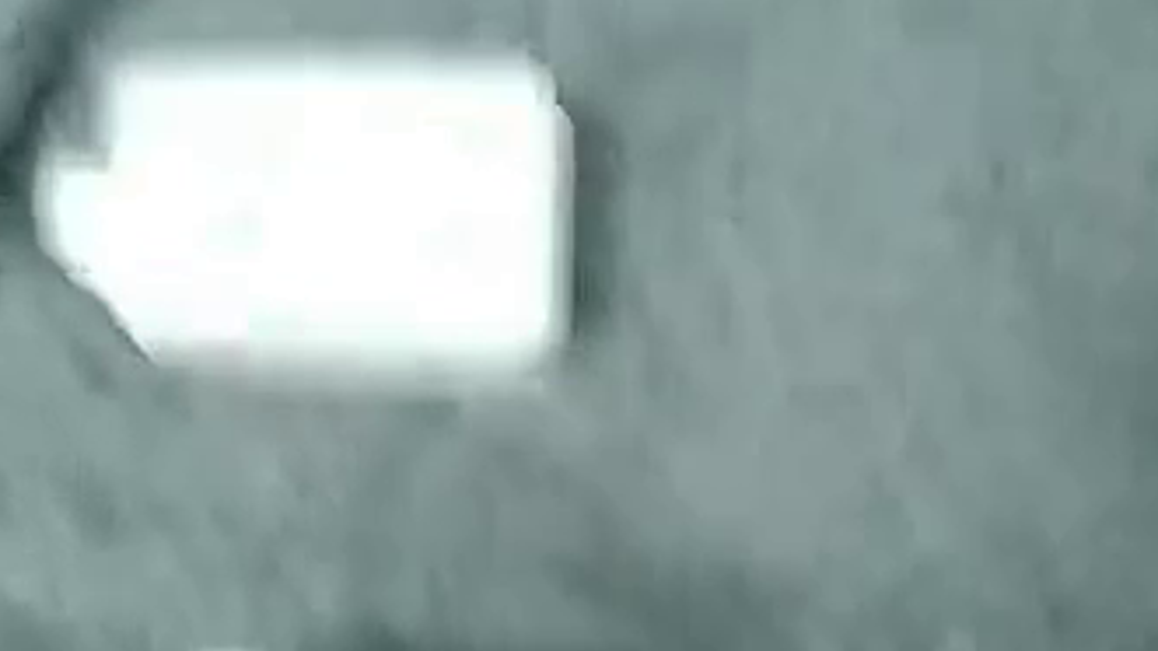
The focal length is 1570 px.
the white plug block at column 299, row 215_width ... 3.5 cm
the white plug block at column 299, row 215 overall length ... 5.8 cm
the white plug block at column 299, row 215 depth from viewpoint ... 16.7 cm
